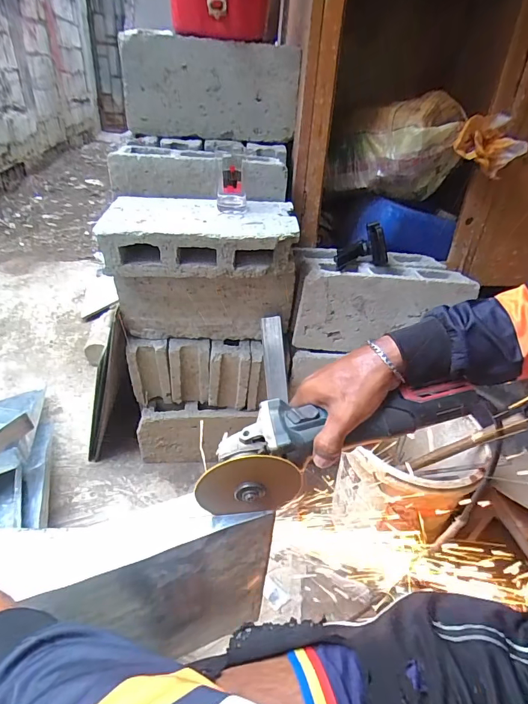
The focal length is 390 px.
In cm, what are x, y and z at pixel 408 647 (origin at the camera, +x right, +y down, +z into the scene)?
(12.5, 25.6, 34.0)

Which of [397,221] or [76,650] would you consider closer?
[76,650]

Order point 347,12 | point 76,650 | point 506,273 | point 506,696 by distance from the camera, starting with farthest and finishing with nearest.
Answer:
point 506,273 → point 347,12 → point 506,696 → point 76,650

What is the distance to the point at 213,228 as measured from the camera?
0.77 metres

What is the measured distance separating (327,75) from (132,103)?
44.8 centimetres

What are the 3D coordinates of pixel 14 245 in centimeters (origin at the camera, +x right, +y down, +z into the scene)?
(-139.6, -59.6, 219.5)

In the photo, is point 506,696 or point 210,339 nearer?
point 506,696

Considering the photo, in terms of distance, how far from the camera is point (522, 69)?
35.30 inches

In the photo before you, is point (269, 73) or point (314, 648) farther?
point (269, 73)

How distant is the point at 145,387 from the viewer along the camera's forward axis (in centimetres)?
101.2

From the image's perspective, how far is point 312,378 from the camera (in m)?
0.41

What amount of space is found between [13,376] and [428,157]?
1459mm

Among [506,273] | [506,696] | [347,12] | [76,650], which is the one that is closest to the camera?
[76,650]

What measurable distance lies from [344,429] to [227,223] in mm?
563

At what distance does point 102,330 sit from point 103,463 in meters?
0.57

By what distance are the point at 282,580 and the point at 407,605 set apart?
56.2 cm

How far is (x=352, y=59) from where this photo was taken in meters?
1.01

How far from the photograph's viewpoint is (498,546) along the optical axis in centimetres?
86.4

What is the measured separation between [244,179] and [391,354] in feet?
2.11

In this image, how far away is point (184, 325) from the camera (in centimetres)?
94.1

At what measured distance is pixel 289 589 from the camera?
34.27 inches

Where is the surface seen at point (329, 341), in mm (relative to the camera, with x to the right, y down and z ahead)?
(155, -25, 934)

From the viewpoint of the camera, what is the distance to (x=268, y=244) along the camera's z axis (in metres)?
0.77
